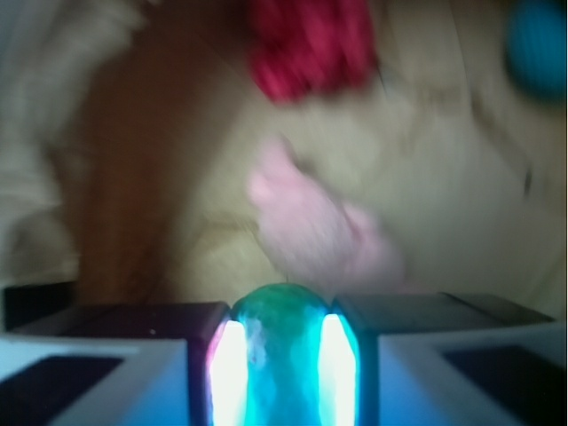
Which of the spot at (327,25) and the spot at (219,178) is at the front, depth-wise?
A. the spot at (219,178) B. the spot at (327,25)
B
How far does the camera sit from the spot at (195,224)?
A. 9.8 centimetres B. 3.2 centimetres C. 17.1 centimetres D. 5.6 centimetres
C
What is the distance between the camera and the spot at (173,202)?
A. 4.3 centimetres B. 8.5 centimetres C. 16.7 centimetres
C
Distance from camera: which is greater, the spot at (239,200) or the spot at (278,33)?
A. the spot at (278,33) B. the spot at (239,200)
B
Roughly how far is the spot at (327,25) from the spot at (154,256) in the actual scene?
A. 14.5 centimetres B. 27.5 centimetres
A
